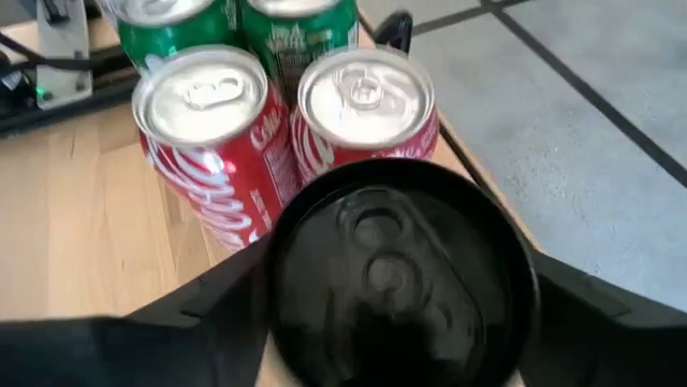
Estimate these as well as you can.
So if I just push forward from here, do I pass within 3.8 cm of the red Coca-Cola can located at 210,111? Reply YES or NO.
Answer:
NO.
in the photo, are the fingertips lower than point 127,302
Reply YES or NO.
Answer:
NO.
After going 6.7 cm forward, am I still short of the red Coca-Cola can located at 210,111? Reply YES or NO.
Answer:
NO.
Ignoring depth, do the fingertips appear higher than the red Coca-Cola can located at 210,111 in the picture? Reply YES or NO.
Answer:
NO.
